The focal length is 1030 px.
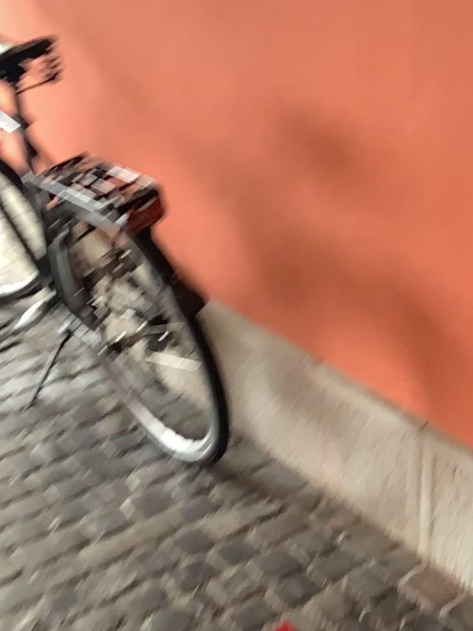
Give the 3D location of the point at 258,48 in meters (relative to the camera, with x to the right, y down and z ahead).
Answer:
(0.05, -0.54, 2.13)

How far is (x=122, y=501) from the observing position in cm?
248

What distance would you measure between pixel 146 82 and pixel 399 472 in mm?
1118

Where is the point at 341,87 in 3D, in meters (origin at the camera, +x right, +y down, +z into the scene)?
(0.20, -0.43, 1.96)

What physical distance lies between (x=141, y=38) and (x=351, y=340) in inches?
35.3

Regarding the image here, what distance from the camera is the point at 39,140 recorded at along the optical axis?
9.69 feet

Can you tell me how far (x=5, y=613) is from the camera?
2.15 meters

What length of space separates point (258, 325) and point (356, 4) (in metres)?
0.84

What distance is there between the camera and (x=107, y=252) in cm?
249

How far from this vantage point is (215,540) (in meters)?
2.33

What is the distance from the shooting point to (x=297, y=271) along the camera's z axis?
2261 millimetres

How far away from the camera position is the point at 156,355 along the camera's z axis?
7.83ft

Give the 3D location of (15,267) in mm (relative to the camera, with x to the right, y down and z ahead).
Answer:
(-713, -154, 3436)

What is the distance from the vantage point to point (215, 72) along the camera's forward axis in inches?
90.1

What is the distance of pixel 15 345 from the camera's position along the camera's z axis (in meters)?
3.26
